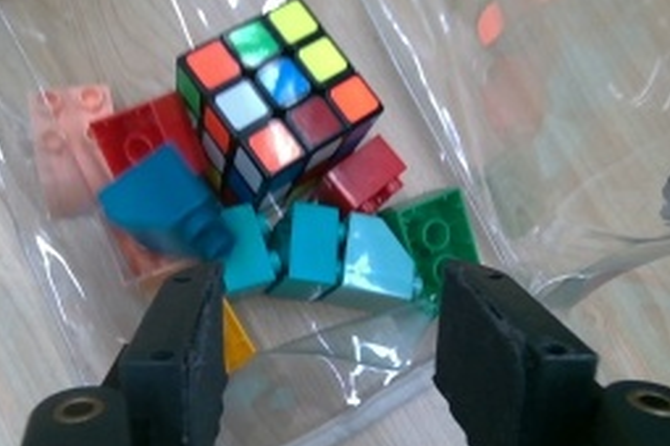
Operator: If a push sent the cube near (285, 106) sliding away from the blue plastic building block near (161, 205), which direction would it head from the camera's viewpoint, right or left?
Robot: Right.
Operator: If something is placed just right of the cube near (285, 106) in the picture, is it on the side of the cube near (285, 106) that faces the blue plastic building block near (161, 205)?
Robot: No.
Operator: Turn the image upside down: which of the cube near (285, 106) or the blue plastic building block near (161, 205) would now appear higher?
Robot: The blue plastic building block.
Operator: If a printer prints this photo starting from its bottom edge, which of the cube near (285, 106) or the blue plastic building block near (161, 205) gets printed first?
Robot: The blue plastic building block.
